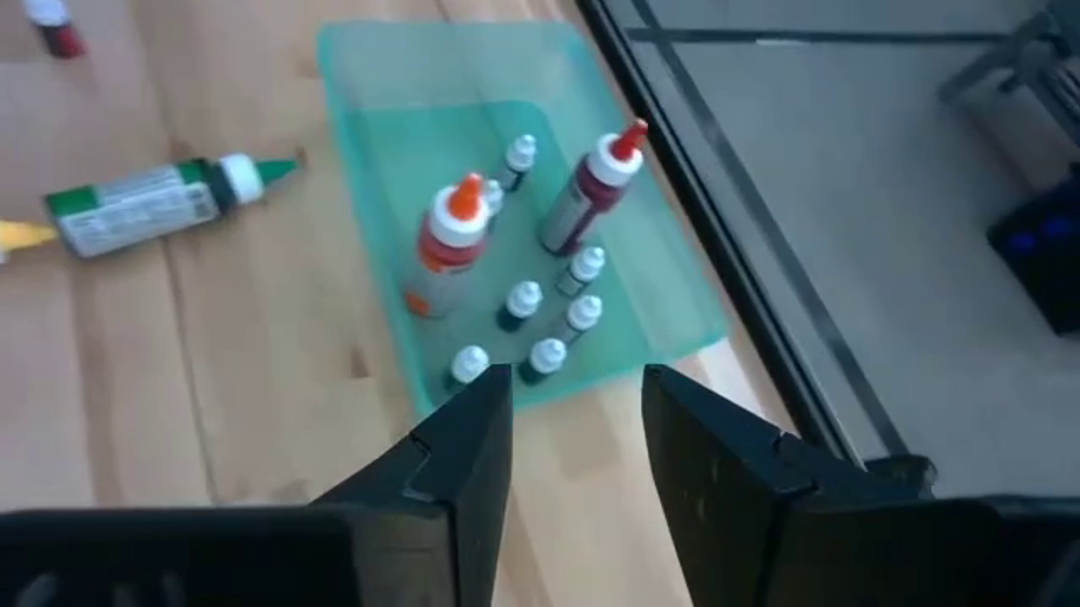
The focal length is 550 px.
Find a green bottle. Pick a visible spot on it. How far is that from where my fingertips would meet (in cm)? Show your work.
Where the fingertips would meet: pixel (592, 396), depth ≈ 10.9 cm
Green bottle: pixel (110, 216), depth ≈ 27.3 cm
Ahead = object depth − fingertip depth = 27.3 − 10.9 = 16.4 cm
Right of the fingertips ≈ -22.5 cm
Down from the fingertips ≈ -6.2 cm
Straight-line distance = √(ahead² + right² + down²) = √(16.4² + (-22.5)² + (-6.2)²) = 28.5 cm
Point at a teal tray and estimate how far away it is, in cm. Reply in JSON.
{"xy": [441, 86], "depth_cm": 39.9}
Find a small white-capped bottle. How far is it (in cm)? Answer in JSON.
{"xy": [579, 275], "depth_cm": 35.3}
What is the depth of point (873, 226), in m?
1.97
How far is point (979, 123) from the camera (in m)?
2.57
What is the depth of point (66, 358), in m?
0.27
